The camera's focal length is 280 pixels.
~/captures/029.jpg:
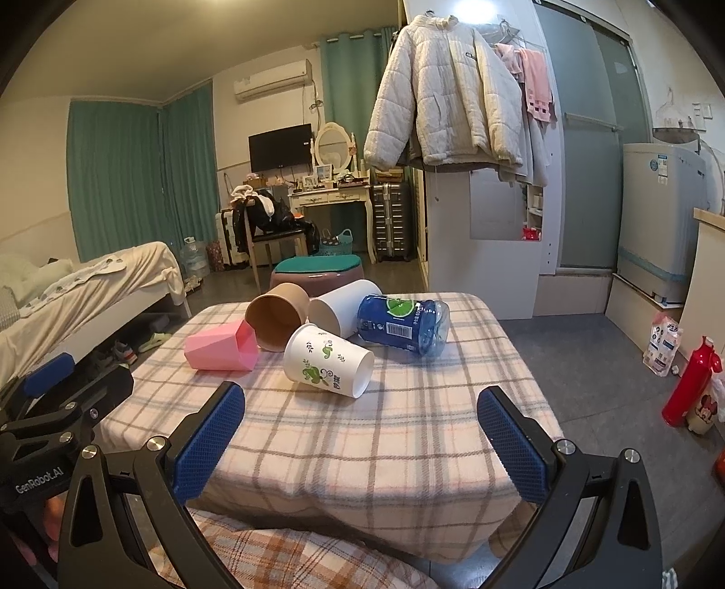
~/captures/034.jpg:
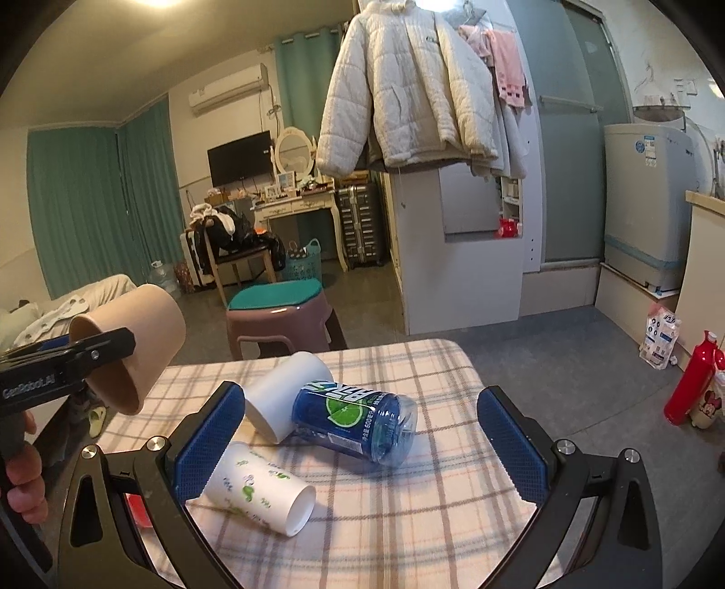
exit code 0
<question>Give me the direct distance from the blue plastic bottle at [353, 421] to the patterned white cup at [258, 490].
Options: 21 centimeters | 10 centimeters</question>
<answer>10 centimeters</answer>
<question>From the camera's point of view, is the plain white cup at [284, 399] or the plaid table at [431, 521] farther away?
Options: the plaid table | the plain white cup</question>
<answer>the plain white cup</answer>
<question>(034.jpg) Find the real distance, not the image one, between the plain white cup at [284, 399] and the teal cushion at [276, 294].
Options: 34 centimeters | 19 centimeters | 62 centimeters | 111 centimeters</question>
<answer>62 centimeters</answer>
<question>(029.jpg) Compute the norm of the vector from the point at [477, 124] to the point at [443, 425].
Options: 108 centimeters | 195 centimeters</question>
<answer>108 centimeters</answer>
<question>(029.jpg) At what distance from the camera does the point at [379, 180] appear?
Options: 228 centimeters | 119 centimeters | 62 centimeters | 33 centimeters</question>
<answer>228 centimeters</answer>
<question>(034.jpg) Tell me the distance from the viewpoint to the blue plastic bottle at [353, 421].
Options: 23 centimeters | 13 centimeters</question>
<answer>23 centimeters</answer>
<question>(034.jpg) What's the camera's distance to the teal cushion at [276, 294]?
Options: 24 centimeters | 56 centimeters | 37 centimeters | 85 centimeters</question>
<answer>85 centimeters</answer>
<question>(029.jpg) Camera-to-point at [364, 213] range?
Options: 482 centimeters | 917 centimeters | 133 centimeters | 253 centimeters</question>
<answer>253 centimeters</answer>
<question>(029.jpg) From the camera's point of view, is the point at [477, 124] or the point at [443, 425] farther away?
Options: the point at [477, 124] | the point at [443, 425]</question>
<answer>the point at [477, 124]</answer>
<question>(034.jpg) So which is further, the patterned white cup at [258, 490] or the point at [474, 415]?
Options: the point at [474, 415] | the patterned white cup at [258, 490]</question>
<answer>the point at [474, 415]</answer>
